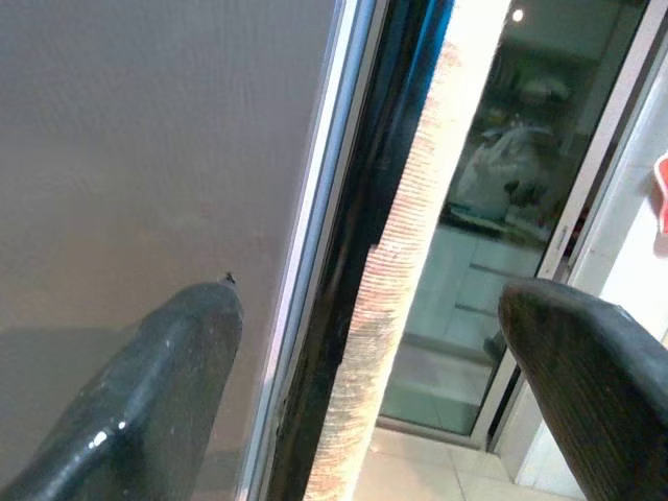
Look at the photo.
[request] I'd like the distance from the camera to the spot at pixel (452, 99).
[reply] 130 millimetres
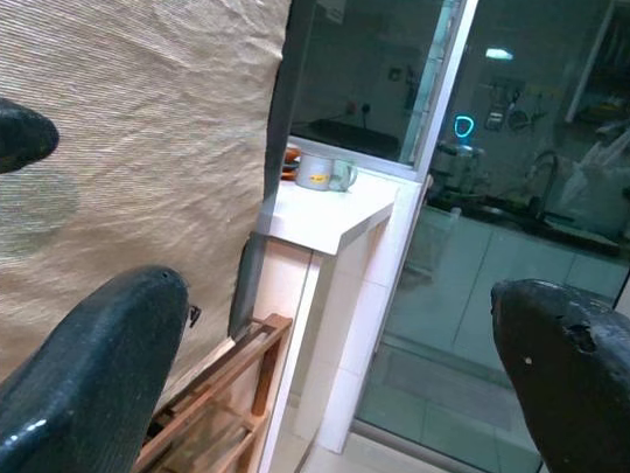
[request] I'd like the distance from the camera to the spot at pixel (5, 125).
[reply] 184 millimetres
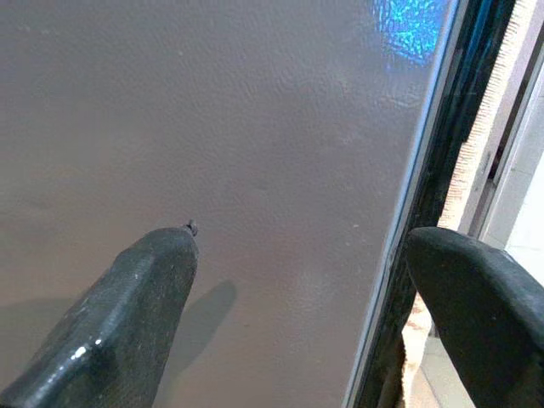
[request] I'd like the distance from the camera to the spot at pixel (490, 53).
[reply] 171 millimetres
